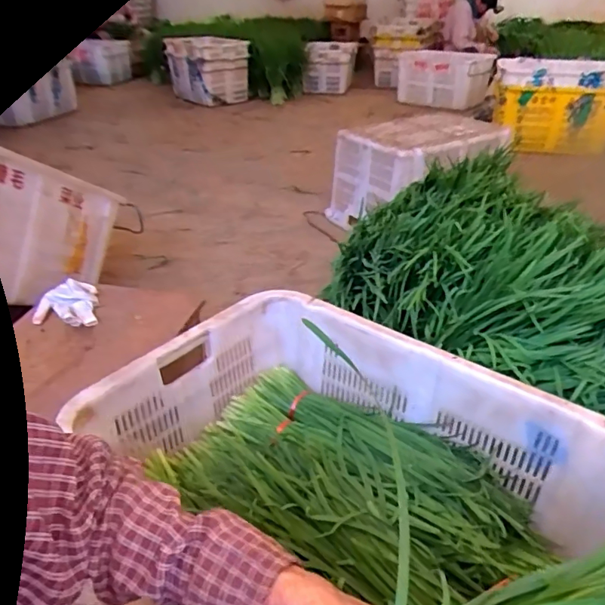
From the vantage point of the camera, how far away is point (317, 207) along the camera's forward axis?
6.725 feet

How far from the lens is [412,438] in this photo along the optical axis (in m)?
0.807

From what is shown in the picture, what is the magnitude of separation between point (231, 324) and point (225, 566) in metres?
0.546

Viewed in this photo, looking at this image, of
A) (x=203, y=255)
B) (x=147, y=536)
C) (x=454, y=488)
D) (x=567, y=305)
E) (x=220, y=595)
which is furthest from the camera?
(x=203, y=255)

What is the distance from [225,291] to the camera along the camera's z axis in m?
1.601

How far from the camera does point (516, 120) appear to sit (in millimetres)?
2591

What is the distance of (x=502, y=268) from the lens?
87.5 cm

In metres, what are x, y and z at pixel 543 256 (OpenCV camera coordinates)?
(0.409, -0.079, 0.844)

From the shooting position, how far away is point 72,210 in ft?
4.179

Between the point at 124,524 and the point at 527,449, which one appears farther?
the point at 527,449

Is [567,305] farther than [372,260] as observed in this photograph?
No

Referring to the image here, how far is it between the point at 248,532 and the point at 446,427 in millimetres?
511

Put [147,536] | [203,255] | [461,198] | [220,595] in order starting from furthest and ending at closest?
[203,255] → [461,198] → [147,536] → [220,595]

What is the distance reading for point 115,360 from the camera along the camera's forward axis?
86.8cm

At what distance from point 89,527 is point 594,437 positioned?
591 millimetres

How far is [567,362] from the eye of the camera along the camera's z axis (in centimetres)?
76.5

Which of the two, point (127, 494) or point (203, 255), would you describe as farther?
point (203, 255)

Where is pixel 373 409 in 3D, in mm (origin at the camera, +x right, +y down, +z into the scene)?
(124, 187, 868)

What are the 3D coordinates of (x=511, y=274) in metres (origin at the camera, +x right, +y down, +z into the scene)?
(0.355, -0.047, 0.848)

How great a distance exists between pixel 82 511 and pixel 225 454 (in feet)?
1.499

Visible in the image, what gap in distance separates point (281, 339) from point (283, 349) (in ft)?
0.071

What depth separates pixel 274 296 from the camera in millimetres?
901

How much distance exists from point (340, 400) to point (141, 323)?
40.7 centimetres
